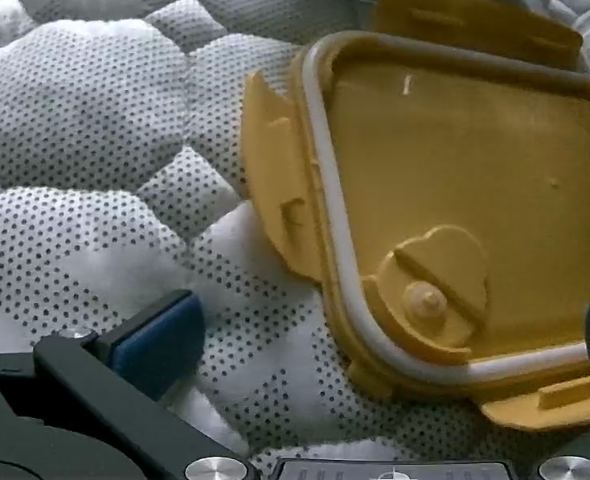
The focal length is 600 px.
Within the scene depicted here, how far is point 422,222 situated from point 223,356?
0.254 feet

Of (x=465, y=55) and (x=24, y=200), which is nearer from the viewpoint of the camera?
(x=24, y=200)

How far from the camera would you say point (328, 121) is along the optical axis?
197 millimetres

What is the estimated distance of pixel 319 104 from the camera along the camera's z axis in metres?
0.193

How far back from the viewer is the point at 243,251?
165 millimetres

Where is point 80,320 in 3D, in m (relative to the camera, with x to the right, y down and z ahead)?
(-0.053, 0.021, 0.142)

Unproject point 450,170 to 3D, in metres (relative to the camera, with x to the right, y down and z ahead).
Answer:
(0.054, -0.024, 0.202)

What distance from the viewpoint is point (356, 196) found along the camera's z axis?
0.608 feet

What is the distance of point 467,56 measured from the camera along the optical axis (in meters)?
0.230

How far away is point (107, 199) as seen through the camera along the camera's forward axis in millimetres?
161

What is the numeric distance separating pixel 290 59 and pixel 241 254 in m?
0.083

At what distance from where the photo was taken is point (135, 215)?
0.527ft

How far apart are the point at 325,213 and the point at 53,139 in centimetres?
8.3

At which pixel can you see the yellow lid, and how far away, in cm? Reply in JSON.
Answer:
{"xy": [497, 185], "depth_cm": 20.6}

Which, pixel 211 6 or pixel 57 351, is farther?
pixel 211 6

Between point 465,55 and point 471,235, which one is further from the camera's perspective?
point 465,55

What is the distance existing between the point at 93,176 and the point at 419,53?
133 millimetres

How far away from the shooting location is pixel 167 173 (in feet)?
0.560
